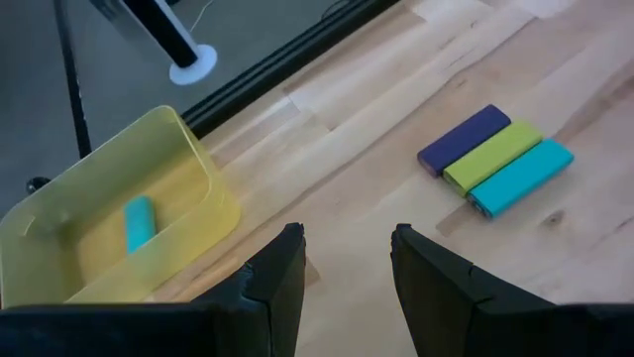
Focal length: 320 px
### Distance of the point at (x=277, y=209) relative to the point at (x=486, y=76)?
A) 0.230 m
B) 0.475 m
A)

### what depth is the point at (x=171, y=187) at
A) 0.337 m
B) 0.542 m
A)

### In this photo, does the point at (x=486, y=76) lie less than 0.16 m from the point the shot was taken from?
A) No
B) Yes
A)

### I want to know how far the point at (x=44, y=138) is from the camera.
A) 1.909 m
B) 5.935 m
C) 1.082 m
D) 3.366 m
A)

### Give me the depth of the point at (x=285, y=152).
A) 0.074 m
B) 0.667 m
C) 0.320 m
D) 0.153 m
C)

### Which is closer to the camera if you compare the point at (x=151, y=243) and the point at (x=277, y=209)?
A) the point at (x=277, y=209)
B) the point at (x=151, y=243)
B)

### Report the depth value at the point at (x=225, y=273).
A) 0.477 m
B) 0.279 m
B)

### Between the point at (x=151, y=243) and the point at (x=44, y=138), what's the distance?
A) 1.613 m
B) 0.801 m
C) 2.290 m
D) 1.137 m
C)

